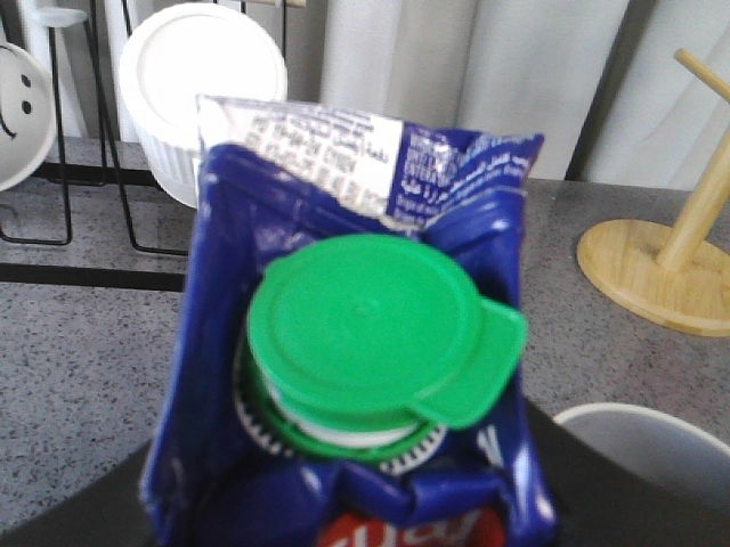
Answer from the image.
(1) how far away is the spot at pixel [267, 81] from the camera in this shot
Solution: It's roughly 10.3 inches from the lens.
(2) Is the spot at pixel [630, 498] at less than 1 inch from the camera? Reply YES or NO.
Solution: NO
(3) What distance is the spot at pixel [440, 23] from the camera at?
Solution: 17.9 inches from the camera.
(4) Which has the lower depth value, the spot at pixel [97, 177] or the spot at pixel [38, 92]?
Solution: The closer one is the spot at pixel [38, 92].
